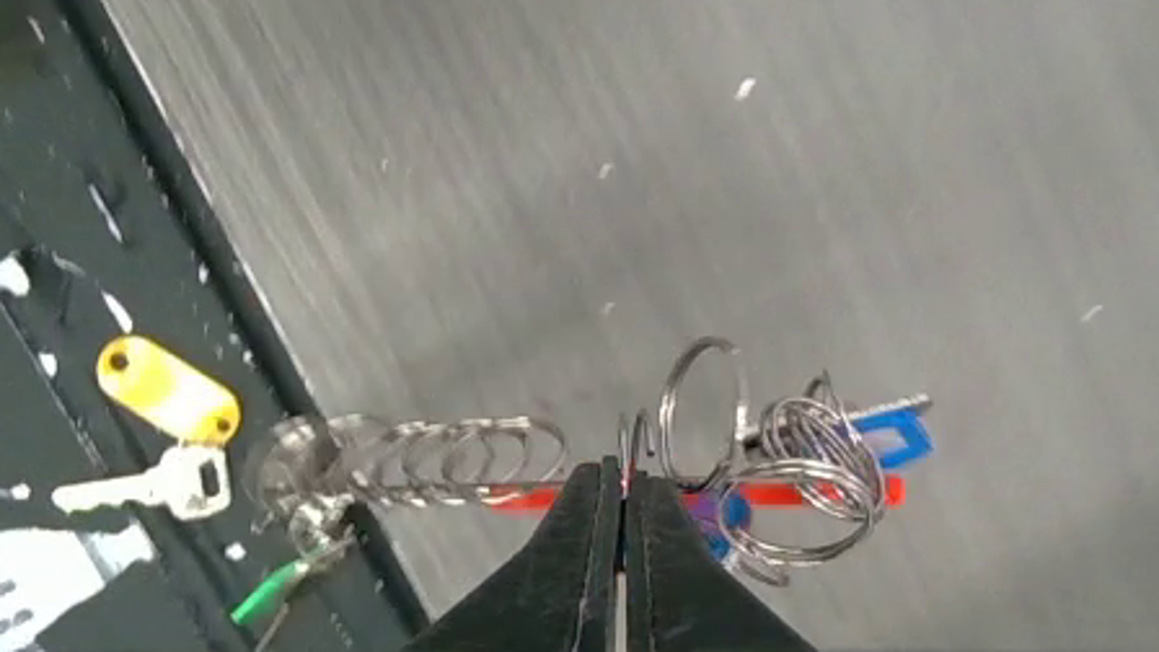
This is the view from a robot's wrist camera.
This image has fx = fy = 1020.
Any idea how wide the yellow-tagged key at (159, 384) is?
[a] 2.4 cm
[b] 4.0 cm
Answer: a
How long is the yellow-tagged key at (159, 384) from one end to the other?
[a] 2.5 cm
[b] 20.2 cm
[c] 10.0 cm
[d] 5.0 cm
Answer: d
Range to the green tag at (270, 593)?
[a] 34.5 cm
[b] 131.7 cm
[c] 17.6 cm
[d] 67.3 cm
Answer: a
From where this photo was taken, how far away is the yellow-tagged key at (159, 384)?
[a] 12.3 cm
[b] 7.5 cm
[c] 20.2 cm
[d] 33.2 cm
Answer: d
